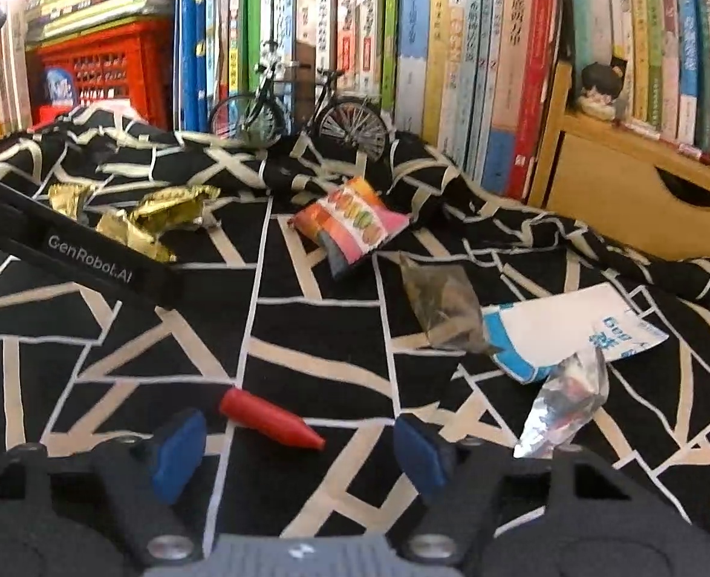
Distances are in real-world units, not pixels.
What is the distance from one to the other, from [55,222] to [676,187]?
0.388 m

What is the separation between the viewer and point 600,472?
7.3 centimetres

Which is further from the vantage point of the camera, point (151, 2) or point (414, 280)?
point (151, 2)

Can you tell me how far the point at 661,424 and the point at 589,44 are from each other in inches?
11.27

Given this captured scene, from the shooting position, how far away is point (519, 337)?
21.9 cm

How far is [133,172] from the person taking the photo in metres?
0.354

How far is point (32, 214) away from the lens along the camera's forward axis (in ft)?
0.398

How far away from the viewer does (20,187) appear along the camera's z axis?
1.033 feet

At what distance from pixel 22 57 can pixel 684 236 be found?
71.2cm

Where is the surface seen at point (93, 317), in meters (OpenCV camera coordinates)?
(-0.138, 0.015, 0.210)

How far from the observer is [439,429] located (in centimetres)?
17.6

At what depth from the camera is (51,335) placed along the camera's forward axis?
0.643 ft

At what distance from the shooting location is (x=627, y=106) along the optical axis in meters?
0.309

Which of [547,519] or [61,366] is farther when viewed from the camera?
[61,366]

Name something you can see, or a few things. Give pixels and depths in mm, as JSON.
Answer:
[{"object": "red tapered cap", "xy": [270, 417], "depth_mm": 163}]

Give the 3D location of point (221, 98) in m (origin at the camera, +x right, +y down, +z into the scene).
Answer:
(-0.127, -0.188, 0.403)

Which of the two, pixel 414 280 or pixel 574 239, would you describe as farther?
pixel 574 239

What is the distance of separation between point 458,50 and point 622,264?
214mm
